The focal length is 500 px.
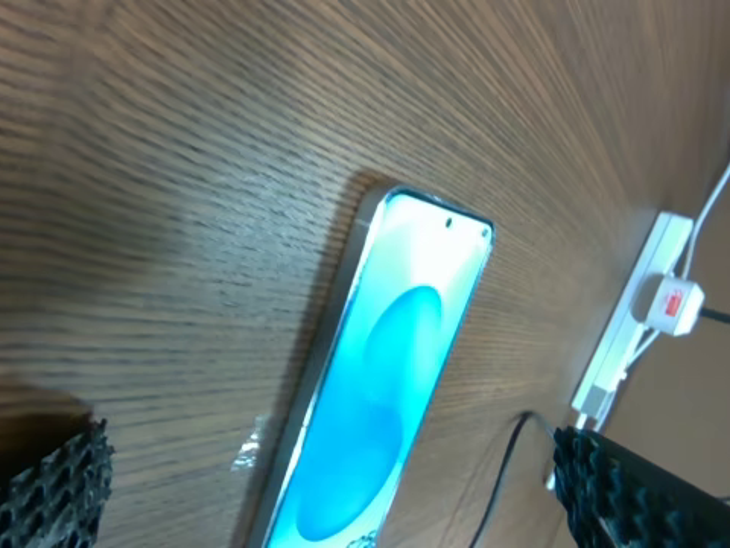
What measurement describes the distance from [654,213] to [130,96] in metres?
0.478

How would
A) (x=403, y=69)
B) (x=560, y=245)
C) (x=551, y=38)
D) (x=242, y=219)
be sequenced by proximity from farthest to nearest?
(x=560, y=245), (x=551, y=38), (x=403, y=69), (x=242, y=219)

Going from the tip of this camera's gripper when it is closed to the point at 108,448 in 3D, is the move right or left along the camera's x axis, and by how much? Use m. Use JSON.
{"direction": "left", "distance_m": 0.046}

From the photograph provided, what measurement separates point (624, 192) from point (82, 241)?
13.59 inches

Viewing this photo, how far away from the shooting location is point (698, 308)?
445mm

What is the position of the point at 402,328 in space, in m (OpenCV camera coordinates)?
(0.011, 0.017, 0.155)

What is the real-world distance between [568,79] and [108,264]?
0.628ft

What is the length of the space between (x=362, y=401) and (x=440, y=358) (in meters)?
0.042

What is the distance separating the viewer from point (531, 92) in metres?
0.184

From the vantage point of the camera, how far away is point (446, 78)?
0.140m

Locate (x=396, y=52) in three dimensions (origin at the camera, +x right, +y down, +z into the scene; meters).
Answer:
(0.007, -0.054, 0.121)

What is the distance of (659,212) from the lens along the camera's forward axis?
1.512 ft

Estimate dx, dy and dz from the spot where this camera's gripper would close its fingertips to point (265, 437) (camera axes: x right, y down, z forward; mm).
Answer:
(-22, 12, 42)

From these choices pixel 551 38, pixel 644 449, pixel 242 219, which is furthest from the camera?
pixel 644 449

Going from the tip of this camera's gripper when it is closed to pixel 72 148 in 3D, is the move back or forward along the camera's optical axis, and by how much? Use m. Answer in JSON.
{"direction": "back", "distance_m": 0.022}

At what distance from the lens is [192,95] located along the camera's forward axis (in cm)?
8.5

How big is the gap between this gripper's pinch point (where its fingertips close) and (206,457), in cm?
4.4

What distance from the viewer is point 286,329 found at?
0.416 feet

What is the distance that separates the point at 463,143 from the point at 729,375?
804mm

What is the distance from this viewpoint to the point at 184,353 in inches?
4.11

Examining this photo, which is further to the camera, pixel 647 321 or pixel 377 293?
pixel 647 321

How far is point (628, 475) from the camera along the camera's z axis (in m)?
0.079

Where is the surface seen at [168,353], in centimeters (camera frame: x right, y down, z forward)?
(-4.1, 1.7, 10.1)

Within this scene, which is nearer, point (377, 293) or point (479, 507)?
point (377, 293)

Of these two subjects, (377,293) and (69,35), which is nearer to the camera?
(69,35)

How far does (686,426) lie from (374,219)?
2.785 feet

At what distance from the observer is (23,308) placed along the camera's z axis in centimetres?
7.6
